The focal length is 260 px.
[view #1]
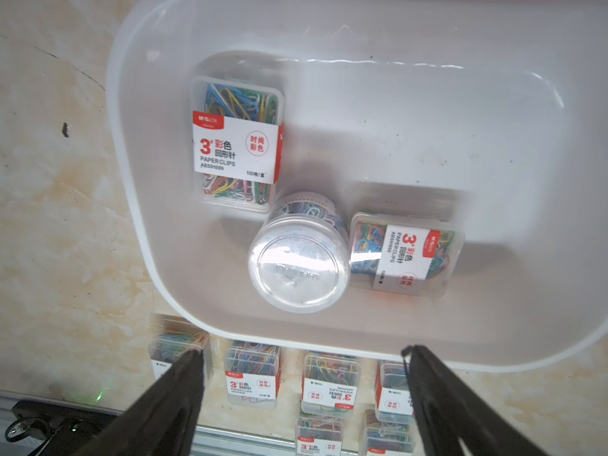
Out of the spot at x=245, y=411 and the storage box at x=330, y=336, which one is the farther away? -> spot at x=245, y=411
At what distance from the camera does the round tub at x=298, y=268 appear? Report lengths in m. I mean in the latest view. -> 0.151
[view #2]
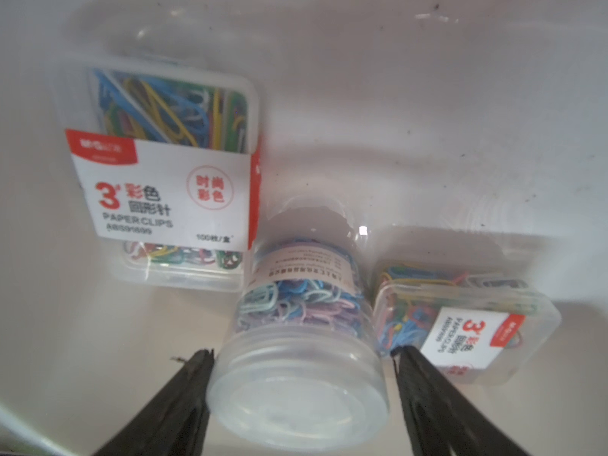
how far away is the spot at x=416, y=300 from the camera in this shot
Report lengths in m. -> 0.101
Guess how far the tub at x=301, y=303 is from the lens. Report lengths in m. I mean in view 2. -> 0.085
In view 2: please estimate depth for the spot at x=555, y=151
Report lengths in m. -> 0.093
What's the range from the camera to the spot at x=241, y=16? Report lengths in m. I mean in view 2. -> 0.077
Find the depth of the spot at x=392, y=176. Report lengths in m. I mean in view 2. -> 0.101
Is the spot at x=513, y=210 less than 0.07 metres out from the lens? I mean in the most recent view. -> Nope
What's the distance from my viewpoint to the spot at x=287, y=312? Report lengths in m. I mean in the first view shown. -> 0.166
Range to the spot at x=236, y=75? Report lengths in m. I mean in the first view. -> 0.158
